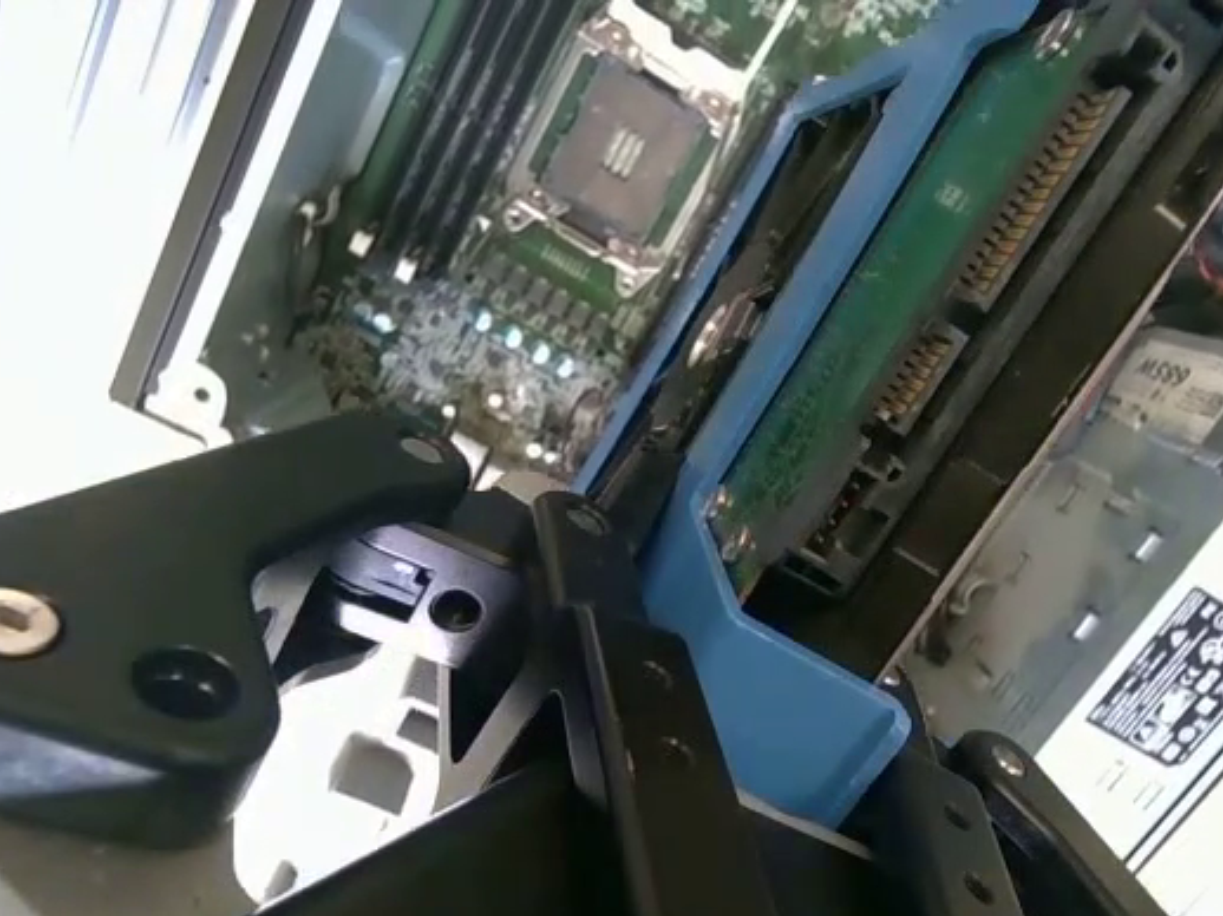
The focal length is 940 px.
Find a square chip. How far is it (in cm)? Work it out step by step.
Pixel: (624, 152)
Opposite edges: (588, 234), (663, 87)
Apparent size = √((663 - 588)² + (234 - 87)²) = 165 px
Physical size ≈ 6.9 cm
Depth = focal length · physical size / apparent size = 940 · 6.9 / 165 = 39.3 cm
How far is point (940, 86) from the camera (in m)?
0.130
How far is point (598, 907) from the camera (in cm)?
7.3
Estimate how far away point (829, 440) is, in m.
0.126
